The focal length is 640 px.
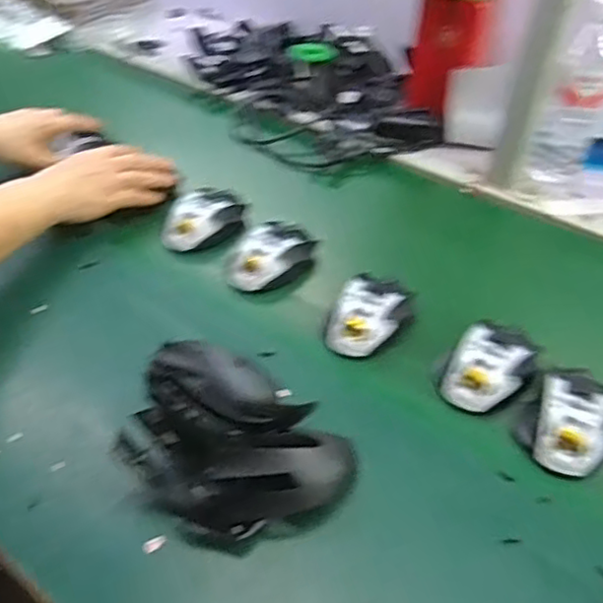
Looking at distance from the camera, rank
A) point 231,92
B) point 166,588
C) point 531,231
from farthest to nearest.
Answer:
point 231,92 > point 531,231 > point 166,588

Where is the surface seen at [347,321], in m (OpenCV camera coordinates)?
(0.043, 0.021, 0.621)

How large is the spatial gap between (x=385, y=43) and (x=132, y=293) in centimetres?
85.2

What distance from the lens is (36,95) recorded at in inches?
42.78

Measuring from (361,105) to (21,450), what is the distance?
0.669 m

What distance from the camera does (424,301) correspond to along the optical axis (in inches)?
36.11

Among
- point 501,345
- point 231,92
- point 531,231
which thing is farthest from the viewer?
point 231,92

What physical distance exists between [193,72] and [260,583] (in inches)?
34.81

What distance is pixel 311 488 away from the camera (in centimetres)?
46.9

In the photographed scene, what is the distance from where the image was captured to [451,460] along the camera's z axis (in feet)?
1.728

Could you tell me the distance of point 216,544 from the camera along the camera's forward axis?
17.73 inches

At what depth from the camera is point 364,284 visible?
65.1 cm

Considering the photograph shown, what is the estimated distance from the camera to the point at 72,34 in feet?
3.836

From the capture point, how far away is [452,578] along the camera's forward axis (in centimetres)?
45.2

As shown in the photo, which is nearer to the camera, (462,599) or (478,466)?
(462,599)

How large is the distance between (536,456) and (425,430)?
3.63 inches

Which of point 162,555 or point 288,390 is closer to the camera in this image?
point 162,555

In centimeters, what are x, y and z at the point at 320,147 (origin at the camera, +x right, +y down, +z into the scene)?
(2.5, -21.3, 89.7)

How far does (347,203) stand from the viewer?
91.2cm

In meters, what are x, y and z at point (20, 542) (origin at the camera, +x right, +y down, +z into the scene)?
(-0.201, 0.172, 0.439)

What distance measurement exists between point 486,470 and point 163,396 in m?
0.268

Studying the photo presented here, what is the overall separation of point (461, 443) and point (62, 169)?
492mm
